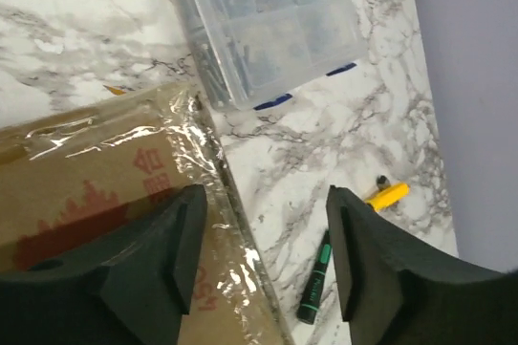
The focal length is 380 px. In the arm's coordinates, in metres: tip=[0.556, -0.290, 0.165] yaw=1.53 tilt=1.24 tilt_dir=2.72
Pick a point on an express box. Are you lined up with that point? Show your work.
Express box: at (78, 177)
Spot straight below the gripper: (233, 197)
Gap right in the picture ≈ -0.062 m
Gap up in the picture ≈ 0.003 m
Picture right, in the arm's axes = (cos(yaw), sin(yaw)) = (cos(1.53), sin(1.53)) = (0.041, 0.999)
Picture up, in the arm's axes = (-sin(yaw), cos(yaw)) = (-0.999, 0.041)
Move = gap right × picture right + gap up × picture up = -0.062 × (0.041, 0.999) + 0.003 × (-0.999, 0.041) = (-0.006, -0.062) m
Goal = tip + move = (0.556, -0.290) + (-0.006, -0.062) = (0.550, -0.352) m
Distance to move = √((-0.006)² + (-0.062)²) = 0.062 m
Lined up (within 0.02 m)? 0.062 ≥ 0.02, so no
